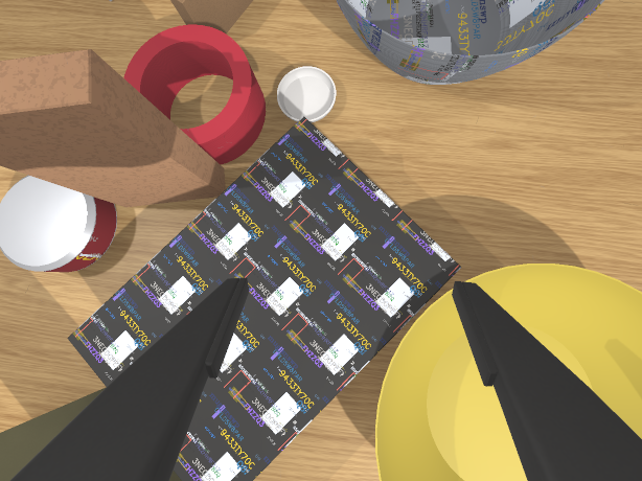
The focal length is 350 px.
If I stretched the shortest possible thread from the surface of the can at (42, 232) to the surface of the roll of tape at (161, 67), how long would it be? 2.5 inches.
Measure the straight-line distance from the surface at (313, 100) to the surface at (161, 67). 5.2 inches.
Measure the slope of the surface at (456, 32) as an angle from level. 0°.
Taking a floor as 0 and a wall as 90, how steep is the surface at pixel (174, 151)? 90°.
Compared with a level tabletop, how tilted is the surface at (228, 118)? 1°.
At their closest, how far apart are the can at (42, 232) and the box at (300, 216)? 2.2 inches.
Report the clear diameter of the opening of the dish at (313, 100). 2.0 inches.
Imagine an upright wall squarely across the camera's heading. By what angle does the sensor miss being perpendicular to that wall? 8°.
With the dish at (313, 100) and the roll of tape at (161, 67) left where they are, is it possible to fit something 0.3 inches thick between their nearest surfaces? Yep.
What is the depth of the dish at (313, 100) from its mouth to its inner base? 0.3 inches.
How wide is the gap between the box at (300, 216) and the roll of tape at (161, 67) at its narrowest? 1.5 inches.
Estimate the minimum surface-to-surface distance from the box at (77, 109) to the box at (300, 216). 0.8 inches.
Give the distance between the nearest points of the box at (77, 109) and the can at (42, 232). 0.3 inches.
